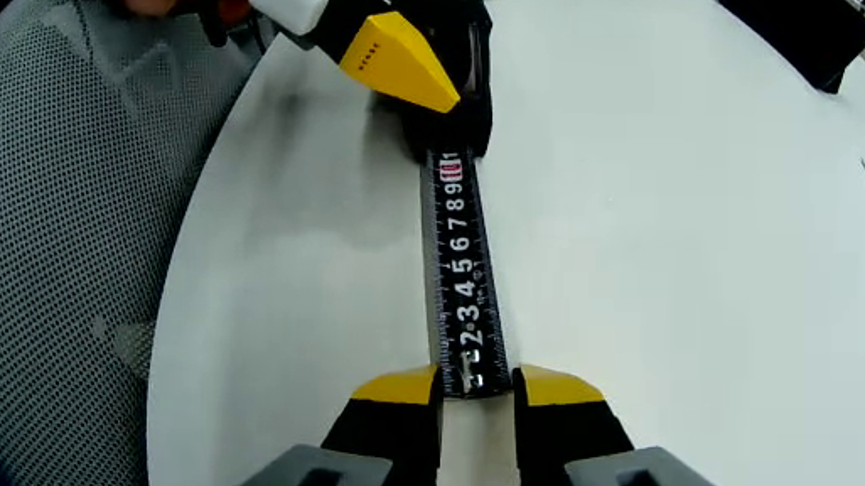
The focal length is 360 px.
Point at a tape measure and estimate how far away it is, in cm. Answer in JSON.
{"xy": [466, 326], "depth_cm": 12.3}
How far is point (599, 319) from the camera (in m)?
0.136
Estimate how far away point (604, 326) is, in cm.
13.4
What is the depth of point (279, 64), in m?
0.259
